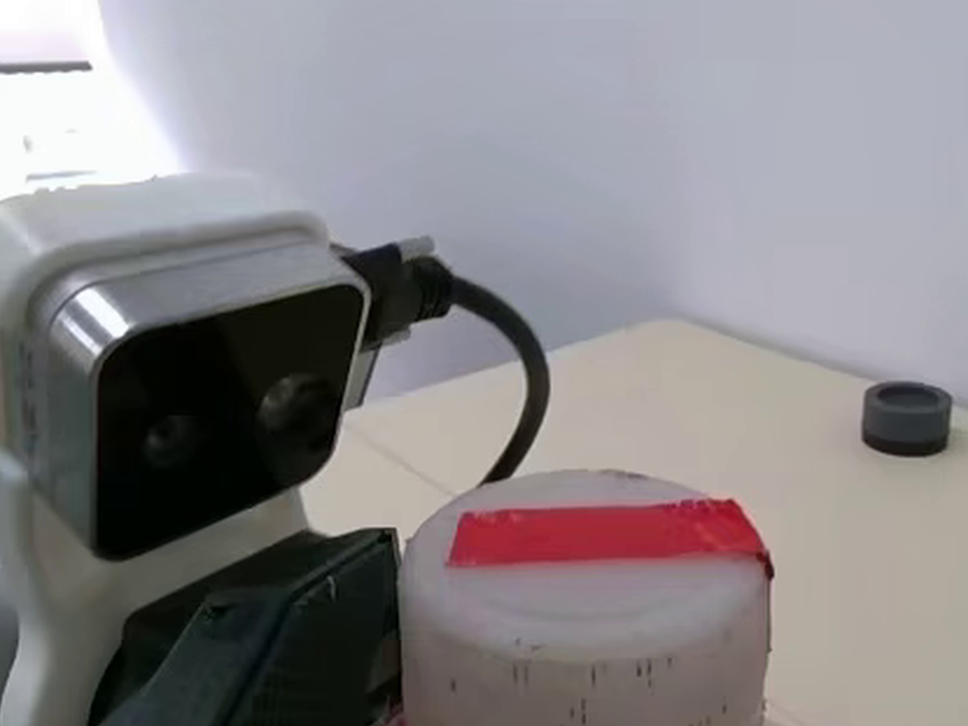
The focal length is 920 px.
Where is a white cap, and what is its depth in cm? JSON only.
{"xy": [586, 694], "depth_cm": 8.9}
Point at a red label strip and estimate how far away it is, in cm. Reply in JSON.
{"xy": [696, 528], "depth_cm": 10.6}
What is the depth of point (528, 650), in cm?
8.9
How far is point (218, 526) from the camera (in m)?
0.15
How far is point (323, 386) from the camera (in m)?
0.14
